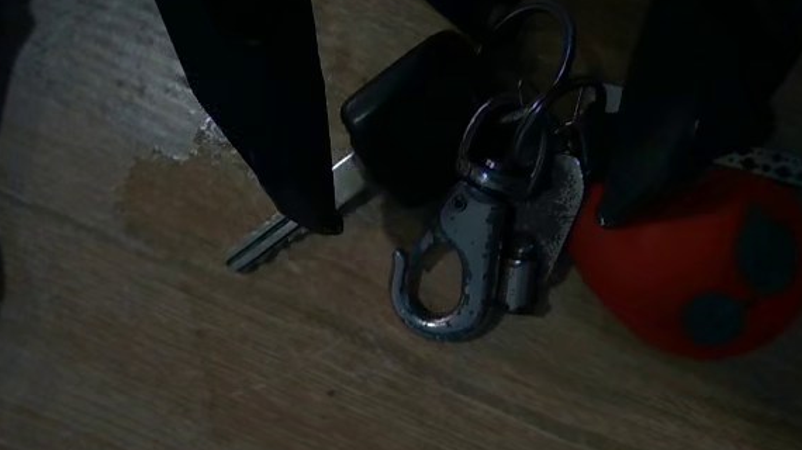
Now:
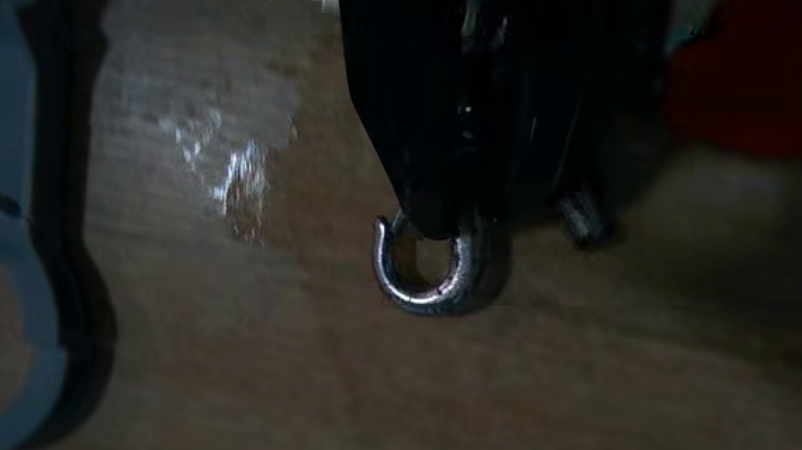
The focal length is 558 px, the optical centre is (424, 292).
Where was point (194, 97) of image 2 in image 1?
[109, 92]
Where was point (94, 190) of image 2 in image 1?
[2, 157]
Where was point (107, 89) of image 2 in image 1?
[27, 65]
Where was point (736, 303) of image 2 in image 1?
[555, 383]
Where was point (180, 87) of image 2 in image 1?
[97, 81]
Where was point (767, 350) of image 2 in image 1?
[573, 429]
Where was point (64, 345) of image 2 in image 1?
out of view
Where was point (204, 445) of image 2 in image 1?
[71, 411]
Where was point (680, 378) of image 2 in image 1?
[496, 438]
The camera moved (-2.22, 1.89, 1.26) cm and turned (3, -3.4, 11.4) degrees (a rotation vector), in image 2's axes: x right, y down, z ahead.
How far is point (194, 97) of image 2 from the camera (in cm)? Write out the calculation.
Same point in image 1: (109, 92)
Lens distortion: small
With the camera's turn undone = (109, 92) rotated by (-3, 3.4, -11.4) degrees = (127, 190)
Disparity in y = 190 - 97 = 93 px
Pixels from centre = 190 - 292 = -102 px
Depth = (focal length * move down - pixels from centre * move ahead) / disparity = (558 * 1.89 - (-102) * 1.26) / 93 = (1054.62 - (-128.52)) / 93 = 1183.14 / 93 = 12.7 cm
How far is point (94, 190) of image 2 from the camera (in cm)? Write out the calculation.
Same point in image 1: (2, 157)
Lens distortion: small
With the camera's turn undone = (2, 157) rotated by (-3, 3.4, -11.4) degrees = (40, 271)
Disparity in y = 271 - 190 = 81 px
Pixels from centre = 271 - 292 = -21 px
Depth = (focal length * move down - pixels from centre * move ahead) / disparity = (558 * 1.89 - (-21) * 1.26) / 81 = (1054.62 - (-26.46)) / 81 = 1081.08 / 81 = 13.3 cm
